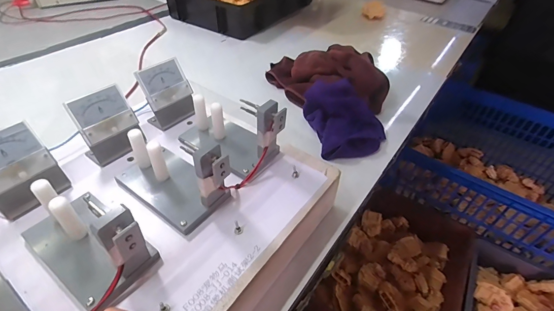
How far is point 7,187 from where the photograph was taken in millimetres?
307

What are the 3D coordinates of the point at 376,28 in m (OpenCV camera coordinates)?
(0.333, -0.427, 1.036)

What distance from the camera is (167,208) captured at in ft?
1.101

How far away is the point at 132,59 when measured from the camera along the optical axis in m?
0.732

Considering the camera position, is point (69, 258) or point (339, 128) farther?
point (339, 128)

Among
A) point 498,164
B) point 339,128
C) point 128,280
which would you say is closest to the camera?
point 128,280

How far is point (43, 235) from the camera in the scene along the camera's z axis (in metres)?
0.299

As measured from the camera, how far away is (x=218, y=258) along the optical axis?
30.0 centimetres

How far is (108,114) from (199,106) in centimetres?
10.9

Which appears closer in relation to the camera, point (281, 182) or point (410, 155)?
point (281, 182)

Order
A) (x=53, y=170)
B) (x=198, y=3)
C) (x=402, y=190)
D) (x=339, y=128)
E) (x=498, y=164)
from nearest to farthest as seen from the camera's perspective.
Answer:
(x=53, y=170) → (x=339, y=128) → (x=198, y=3) → (x=402, y=190) → (x=498, y=164)

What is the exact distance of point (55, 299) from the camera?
0.871ft

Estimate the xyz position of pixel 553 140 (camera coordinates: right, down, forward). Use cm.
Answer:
(126.3, -6.6, 141.2)

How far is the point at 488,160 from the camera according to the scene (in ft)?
5.166

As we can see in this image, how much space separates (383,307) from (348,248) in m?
0.220

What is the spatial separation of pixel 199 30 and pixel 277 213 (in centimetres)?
72.3

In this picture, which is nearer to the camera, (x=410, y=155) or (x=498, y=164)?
(x=410, y=155)

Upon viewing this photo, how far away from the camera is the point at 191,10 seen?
875 millimetres

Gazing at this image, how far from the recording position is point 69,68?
67.2 centimetres

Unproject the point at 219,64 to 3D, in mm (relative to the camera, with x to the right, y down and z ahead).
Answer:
(-144, -226, 767)

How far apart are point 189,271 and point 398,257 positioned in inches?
35.28

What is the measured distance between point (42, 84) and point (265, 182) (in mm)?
564

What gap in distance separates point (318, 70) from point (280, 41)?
270 mm
